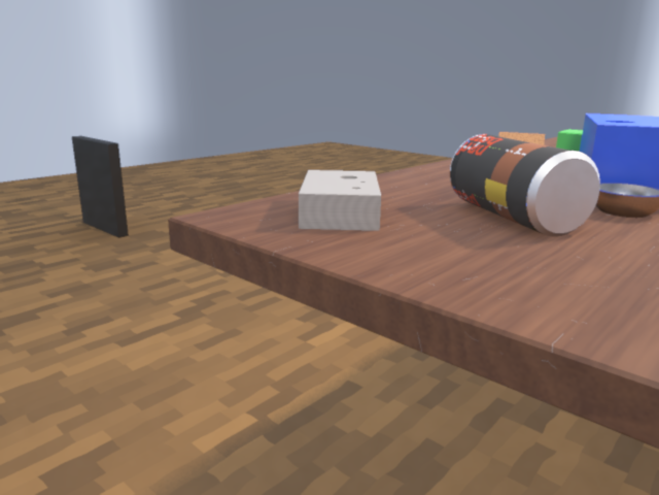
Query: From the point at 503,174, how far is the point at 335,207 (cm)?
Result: around 14 cm
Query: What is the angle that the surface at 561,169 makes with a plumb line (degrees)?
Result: around 0 degrees
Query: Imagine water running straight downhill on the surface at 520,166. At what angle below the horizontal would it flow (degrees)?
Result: around 54 degrees
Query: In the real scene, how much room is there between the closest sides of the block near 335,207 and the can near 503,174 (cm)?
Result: around 7 cm
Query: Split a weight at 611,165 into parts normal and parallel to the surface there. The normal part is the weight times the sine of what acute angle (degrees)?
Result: around 0 degrees
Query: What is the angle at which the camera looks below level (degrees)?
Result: around 18 degrees
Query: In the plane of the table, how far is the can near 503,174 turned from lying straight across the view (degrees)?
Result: around 72 degrees
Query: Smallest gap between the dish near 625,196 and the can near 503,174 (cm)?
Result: around 5 cm
